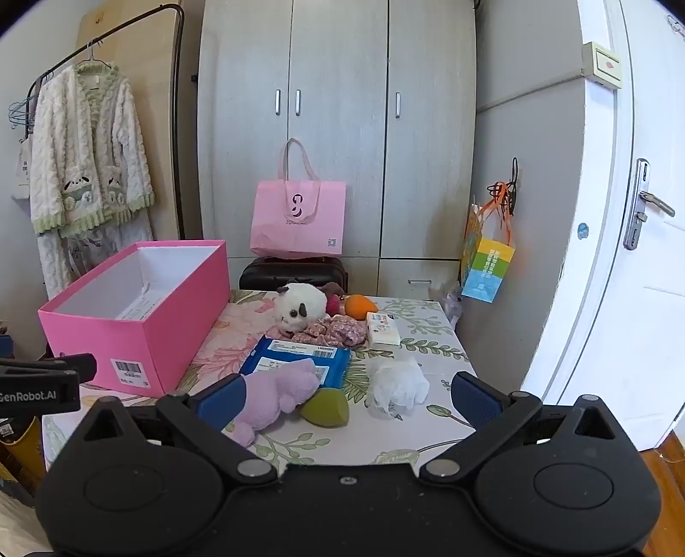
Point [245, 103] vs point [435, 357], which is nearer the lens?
point [435, 357]
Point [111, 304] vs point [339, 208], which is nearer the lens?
point [111, 304]
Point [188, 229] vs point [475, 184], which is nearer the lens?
point [475, 184]
